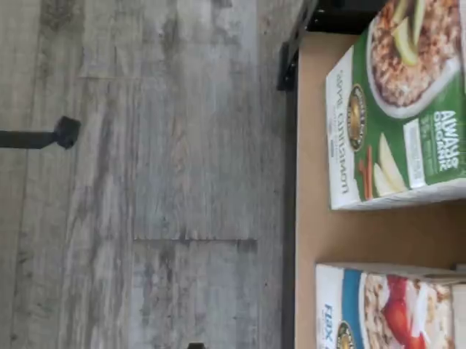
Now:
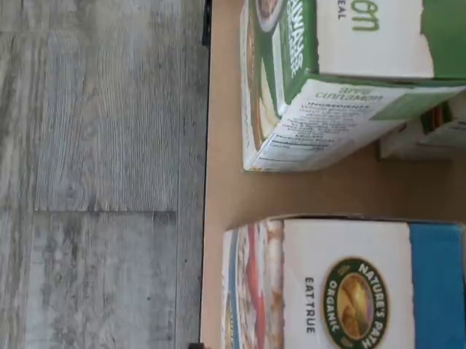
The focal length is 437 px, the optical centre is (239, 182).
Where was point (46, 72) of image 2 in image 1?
[140, 115]
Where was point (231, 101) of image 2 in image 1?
[318, 148]
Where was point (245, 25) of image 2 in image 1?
[343, 91]
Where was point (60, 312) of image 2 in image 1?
[157, 330]
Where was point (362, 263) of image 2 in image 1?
out of view
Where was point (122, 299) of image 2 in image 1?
[212, 319]
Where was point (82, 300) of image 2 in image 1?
[177, 319]
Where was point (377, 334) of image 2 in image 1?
out of view
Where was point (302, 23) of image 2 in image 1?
[456, 135]
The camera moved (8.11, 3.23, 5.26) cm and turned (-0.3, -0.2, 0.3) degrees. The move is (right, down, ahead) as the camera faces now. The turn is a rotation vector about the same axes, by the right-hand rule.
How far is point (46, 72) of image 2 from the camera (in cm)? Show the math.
Match in image 1: (140, 115)
Lens distortion: small
Without the rotation = (140, 115) rotated by (0.3, 0.2, -0.3) degrees = (141, 113)
Parallax in x = 141 − 46 = 95 px
Pixels from centre = 141 − 239 = -98 px
Depth = (focal length × move right − pixels from centre × move ahead) / parallax = (437 × 8.11 − (-98) × 5.26) / 95 = (3544.07 − (-515.48)) / 95 = 4059.55 / 95 = 42.7 cm
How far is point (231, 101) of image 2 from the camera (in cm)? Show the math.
Match in image 1: (318, 148)
Lens distortion: small
Without the rotation = (318, 148) rotated by (0.3, 0.2, -0.3) degrees = (319, 145)
Parallax in x = 319 − 231 = 88 px
Pixels from centre = 319 − 239 = 80 px
Depth = (focal length × move right − pixels from centre × move ahead) / parallax = (437 × 8.11 − 80 × 5.26) / 88 = (3544.07 − 420.8) / 88 = 3123.27 / 88 = 35.5 cm
